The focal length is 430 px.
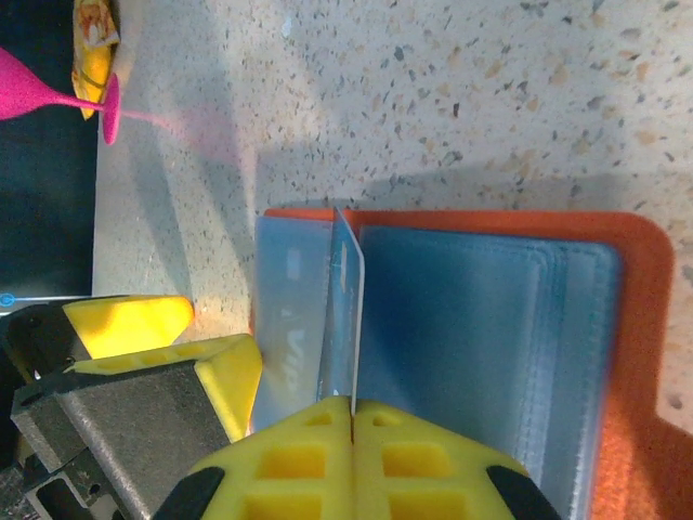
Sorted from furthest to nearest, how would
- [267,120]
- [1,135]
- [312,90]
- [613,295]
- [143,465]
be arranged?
[1,135]
[267,120]
[312,90]
[143,465]
[613,295]

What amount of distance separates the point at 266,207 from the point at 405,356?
98mm

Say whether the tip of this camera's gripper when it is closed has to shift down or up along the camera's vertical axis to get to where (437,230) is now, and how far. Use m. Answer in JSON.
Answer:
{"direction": "up", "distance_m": 0.043}

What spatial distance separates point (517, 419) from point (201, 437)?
96 mm

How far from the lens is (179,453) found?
5.10 inches

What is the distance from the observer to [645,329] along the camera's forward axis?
0.242 feet

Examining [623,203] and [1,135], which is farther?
[1,135]

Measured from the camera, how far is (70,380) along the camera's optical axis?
11.9 cm

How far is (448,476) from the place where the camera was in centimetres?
6.4

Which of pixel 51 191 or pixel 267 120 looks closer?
pixel 267 120

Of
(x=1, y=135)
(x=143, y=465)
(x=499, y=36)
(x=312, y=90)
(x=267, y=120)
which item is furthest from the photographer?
(x=1, y=135)

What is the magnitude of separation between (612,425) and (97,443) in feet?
0.41

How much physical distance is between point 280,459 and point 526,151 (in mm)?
79

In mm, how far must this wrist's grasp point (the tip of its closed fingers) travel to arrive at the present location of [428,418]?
24

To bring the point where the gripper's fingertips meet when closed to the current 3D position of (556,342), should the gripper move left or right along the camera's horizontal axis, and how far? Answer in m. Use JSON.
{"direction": "right", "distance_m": 0.039}

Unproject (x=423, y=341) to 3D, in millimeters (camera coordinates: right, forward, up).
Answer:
(19, 108, -20)

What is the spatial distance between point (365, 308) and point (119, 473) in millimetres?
85

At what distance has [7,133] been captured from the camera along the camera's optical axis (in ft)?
1.71

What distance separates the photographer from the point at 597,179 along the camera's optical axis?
0.08 metres

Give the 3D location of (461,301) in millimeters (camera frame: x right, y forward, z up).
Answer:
(27, 99, -9)

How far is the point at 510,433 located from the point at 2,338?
0.19 m

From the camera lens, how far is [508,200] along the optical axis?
0.311 feet

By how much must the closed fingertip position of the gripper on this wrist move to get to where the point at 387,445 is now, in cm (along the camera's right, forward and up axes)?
(0.5, -2.2, 0.4)

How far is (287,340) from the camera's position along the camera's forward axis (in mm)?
163

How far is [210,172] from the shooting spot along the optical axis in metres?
0.23

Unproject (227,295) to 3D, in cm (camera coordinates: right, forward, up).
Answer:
(-6.0, 21.2, -1.5)

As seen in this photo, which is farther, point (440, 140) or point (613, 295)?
point (440, 140)
